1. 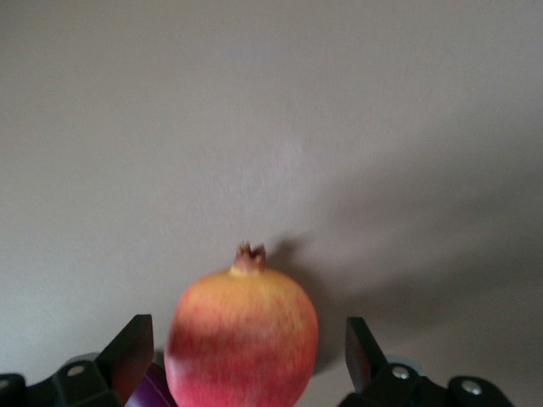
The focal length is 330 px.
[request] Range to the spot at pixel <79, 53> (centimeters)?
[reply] 22.7 centimetres
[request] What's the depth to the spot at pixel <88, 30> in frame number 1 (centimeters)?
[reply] 22.3 centimetres
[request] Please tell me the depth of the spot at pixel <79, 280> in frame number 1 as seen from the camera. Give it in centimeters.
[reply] 24.1 centimetres
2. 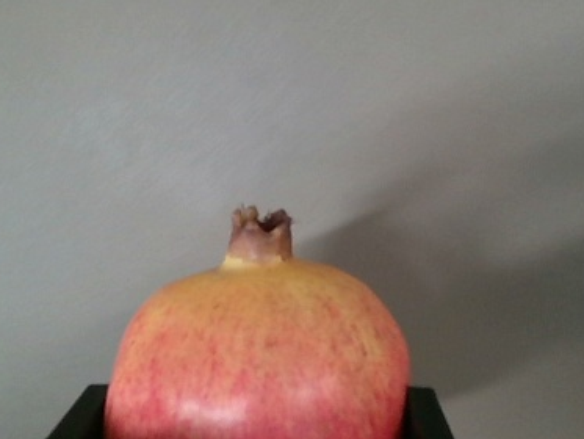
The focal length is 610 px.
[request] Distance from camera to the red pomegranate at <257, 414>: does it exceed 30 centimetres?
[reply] no
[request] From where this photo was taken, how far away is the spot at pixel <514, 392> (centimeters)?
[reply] 23.3 centimetres
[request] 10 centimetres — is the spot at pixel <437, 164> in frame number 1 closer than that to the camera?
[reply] no
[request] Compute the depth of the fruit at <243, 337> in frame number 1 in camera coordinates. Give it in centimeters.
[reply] 13.4 centimetres
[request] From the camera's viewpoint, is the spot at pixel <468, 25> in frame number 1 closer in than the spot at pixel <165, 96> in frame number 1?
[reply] yes
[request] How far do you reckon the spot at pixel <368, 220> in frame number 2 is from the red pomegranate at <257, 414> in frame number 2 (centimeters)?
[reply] 12.0 centimetres
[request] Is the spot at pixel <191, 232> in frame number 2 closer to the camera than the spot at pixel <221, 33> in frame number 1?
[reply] no
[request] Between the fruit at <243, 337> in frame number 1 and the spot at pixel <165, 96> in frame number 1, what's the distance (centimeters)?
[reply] 15.6 centimetres
